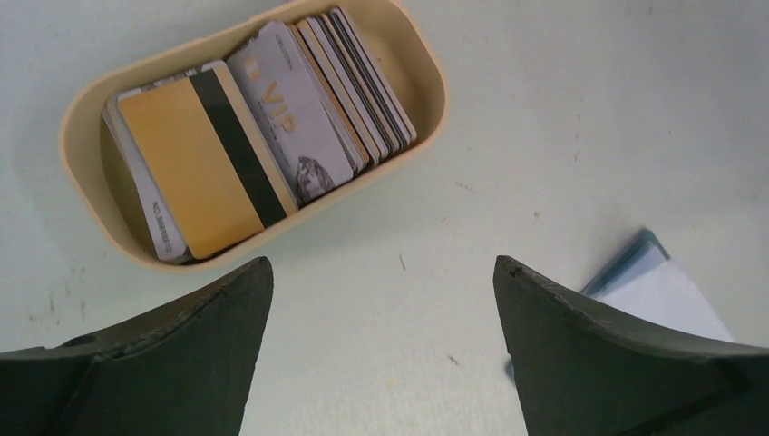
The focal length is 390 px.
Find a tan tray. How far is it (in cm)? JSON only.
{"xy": [394, 38], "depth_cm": 23.6}
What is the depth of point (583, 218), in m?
0.285
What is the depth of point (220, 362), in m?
0.101
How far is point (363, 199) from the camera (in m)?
0.246
